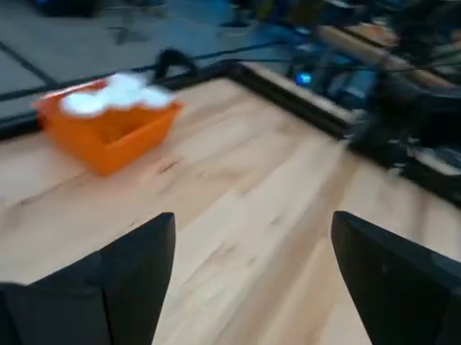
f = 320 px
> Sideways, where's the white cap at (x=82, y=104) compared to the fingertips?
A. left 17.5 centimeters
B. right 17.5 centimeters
A
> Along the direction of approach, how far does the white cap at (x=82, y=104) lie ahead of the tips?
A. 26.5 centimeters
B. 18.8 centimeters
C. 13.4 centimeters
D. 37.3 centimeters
A
